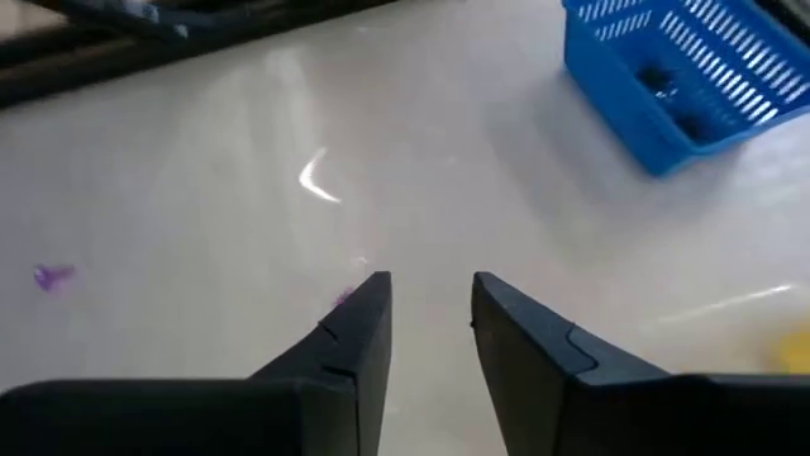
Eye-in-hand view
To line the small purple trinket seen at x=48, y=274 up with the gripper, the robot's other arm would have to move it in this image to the right.
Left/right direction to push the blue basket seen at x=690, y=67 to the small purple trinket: left.
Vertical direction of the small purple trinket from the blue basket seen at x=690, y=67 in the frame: down
